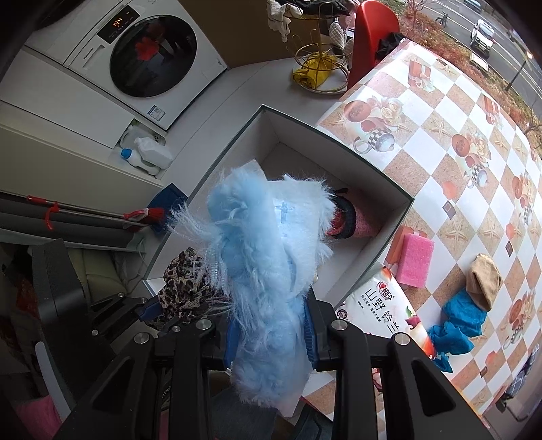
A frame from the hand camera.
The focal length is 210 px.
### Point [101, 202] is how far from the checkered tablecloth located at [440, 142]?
Around 48.3 in.

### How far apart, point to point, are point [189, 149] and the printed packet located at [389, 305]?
Around 46.7 in, point to point.

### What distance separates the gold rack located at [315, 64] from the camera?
Its depth is about 31.1 in.

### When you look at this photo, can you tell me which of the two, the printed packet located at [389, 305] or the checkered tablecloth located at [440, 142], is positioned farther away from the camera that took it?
The checkered tablecloth is deeper.

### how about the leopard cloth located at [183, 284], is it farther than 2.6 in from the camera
yes

